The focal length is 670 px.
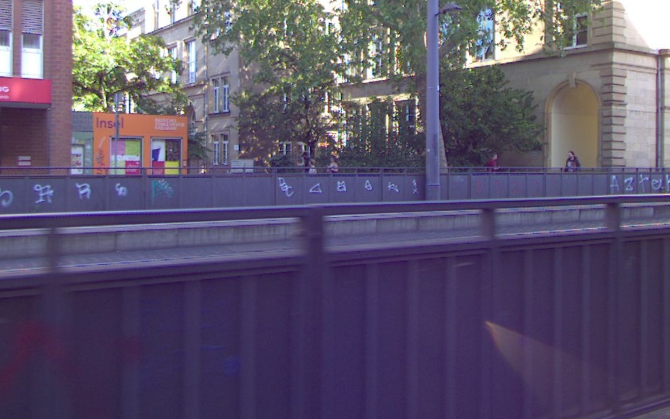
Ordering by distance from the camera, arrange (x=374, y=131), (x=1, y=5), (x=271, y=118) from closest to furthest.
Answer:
1. (x=1, y=5)
2. (x=374, y=131)
3. (x=271, y=118)

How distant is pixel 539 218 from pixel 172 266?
9740 millimetres

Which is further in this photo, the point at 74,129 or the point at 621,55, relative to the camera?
the point at 621,55

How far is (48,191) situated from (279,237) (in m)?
4.20

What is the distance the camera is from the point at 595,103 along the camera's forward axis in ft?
99.7

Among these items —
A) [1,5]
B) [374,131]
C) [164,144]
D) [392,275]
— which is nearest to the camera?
[392,275]

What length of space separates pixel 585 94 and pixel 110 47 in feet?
76.2

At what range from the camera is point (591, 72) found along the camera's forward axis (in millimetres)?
30456

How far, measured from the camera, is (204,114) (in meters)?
43.9

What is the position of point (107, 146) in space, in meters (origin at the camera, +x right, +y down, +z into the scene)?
(-8.47, -2.24, 24.17)

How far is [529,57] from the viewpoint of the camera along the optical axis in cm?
3298

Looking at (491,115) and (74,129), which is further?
(491,115)

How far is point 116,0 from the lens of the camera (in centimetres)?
3075

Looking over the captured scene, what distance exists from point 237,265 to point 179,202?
4600 millimetres

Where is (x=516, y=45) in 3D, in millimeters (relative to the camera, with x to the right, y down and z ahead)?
(9105, -7980, 33614)

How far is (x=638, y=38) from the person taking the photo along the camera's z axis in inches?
1223

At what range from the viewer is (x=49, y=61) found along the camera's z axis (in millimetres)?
19854

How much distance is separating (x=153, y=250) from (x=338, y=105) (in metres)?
30.0

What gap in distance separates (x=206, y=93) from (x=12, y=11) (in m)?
24.5

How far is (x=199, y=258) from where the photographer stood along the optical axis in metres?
9.28

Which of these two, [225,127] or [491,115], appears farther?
[225,127]

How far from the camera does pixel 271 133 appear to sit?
138 ft

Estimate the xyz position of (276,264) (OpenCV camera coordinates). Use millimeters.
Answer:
(-807, 710, 9112)
